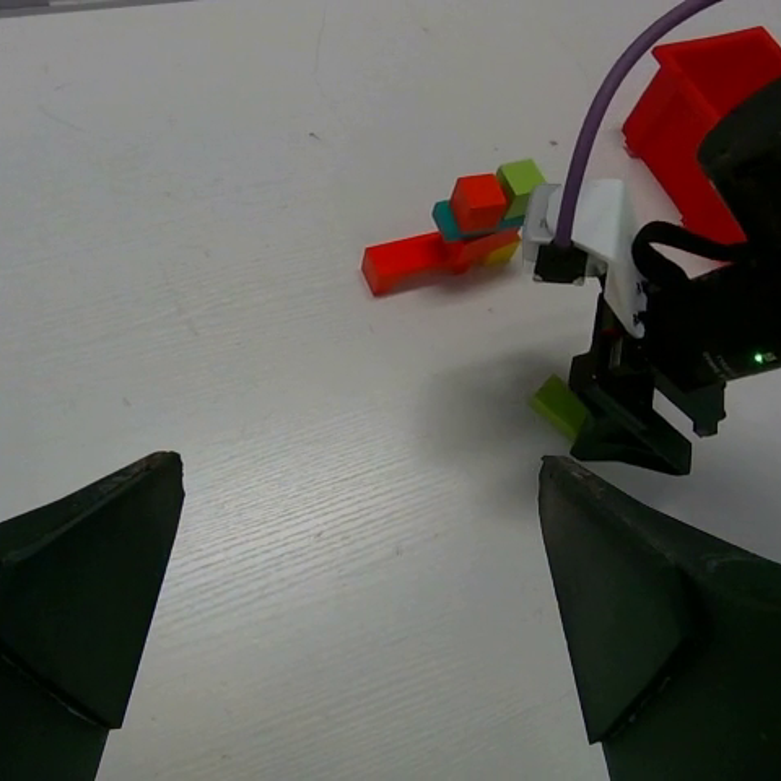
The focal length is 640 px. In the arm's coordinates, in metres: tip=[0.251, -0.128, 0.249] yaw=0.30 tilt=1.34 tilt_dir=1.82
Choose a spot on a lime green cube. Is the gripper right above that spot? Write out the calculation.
Lime green cube: pixel (519, 174)
Where the gripper would land: (290, 606)
Offset right in the image ≈ 0.122 m
Offset up in the image ≈ 0.255 m
Image right, in the arm's axes = (cos(yaw), sin(yaw)) = (cos(0.30), sin(0.30)) = (0.955, 0.296)
Image up, in the arm's axes = (-sin(yaw), cos(yaw)) = (-0.296, 0.955)
Move = offset right · image right + offset up · image up = 0.122 · (0.955, 0.296) + 0.255 · (-0.296, 0.955) = (0.041, 0.280) m
Goal = tip + move = (0.251, -0.128) + (0.041, 0.280) = (0.292, 0.152) m
Distance to move = √(0.041² + 0.280²) = 0.283 m
Lined up (within 0.02 m)? 0.283 ≥ 0.02, so no
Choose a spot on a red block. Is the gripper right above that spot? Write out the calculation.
Red block: pixel (477, 202)
Where the gripper would land: (290, 606)
Offset right in the image ≈ 0.093 m
Offset up in the image ≈ 0.230 m
Image right, in the arm's axes = (cos(yaw), sin(yaw)) = (cos(0.30), sin(0.30)) = (0.955, 0.296)
Image up, in the arm's axes = (-sin(yaw), cos(yaw)) = (-0.296, 0.955)
Move = offset right · image right + offset up · image up = 0.093 · (0.955, 0.296) + 0.230 · (-0.296, 0.955) = (0.021, 0.247) m
Goal = tip + move = (0.251, -0.128) + (0.021, 0.247) = (0.272, 0.119) m
Distance to move = √(0.021² + 0.247²) = 0.248 m
Lined up (within 0.02 m)? 0.248 ≥ 0.02, so no
